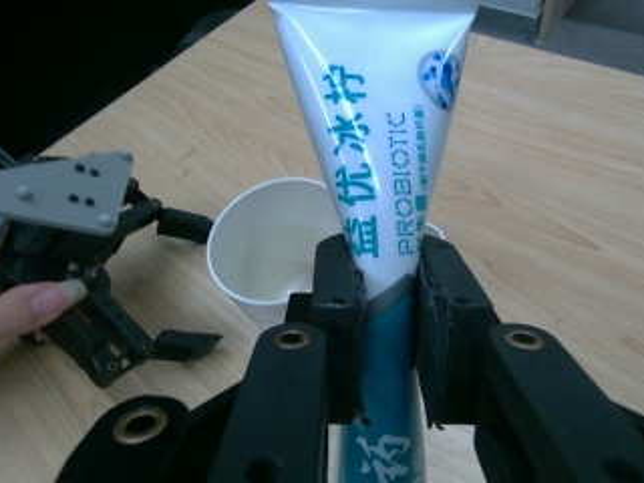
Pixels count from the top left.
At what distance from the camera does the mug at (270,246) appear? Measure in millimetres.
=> 265 millimetres
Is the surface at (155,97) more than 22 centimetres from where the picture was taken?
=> yes
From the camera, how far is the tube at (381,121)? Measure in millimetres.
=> 82 millimetres
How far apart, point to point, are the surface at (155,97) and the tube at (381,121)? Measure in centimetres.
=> 46.7 centimetres
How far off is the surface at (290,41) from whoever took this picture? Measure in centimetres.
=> 8.2 centimetres
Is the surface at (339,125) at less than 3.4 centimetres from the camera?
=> no
